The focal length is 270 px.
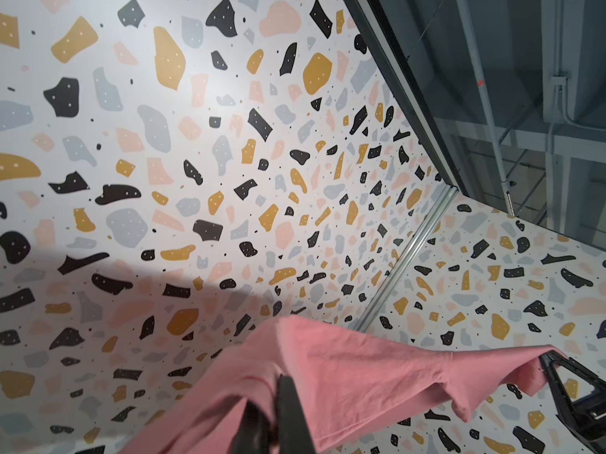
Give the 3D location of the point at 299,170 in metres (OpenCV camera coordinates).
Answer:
(-0.009, -0.104, 0.540)

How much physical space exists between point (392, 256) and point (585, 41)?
1724 millimetres

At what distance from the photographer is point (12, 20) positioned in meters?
0.230

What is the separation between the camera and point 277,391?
0.081 m

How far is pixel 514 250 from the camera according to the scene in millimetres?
768

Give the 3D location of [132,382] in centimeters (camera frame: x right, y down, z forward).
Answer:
(-33.2, 28.3, 48.4)

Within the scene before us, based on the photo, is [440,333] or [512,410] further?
[440,333]

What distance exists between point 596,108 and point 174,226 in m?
2.773

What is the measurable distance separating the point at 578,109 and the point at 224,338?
262.1cm

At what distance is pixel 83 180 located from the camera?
12.30 inches

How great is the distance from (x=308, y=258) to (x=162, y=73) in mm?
473

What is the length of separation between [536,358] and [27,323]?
671 millimetres

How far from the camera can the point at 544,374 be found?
35.3cm

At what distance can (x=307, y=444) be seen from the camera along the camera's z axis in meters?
0.062

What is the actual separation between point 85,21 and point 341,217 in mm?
566

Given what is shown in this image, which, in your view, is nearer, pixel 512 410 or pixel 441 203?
pixel 512 410

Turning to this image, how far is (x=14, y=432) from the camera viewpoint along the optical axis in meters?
0.375

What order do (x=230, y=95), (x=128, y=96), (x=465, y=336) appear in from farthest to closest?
(x=465, y=336) → (x=230, y=95) → (x=128, y=96)

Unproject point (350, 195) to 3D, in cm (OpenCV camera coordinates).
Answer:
(11.3, -7.2, 68.2)

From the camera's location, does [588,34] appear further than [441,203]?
Yes

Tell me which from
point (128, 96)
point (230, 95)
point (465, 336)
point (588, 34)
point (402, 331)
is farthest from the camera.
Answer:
point (588, 34)

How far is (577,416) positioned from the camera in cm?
32.6

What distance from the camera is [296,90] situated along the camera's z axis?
0.456 meters
